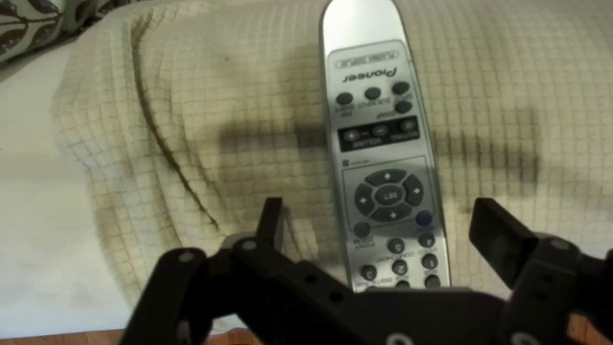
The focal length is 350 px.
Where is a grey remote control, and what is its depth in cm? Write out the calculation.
Position in the image: (378, 157)
Edge pixels: (330, 151), (429, 137)
Size in the image = √((429 - 330)² + (151 - 137)²) = 100 px
True size ≈ 4.3 cm
Distance from the camera = focal length × true size / size in the image = 350 × 4.3 / 100 = 15.1 cm
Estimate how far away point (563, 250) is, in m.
0.11
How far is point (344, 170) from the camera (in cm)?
15.2
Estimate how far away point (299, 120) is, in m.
0.17
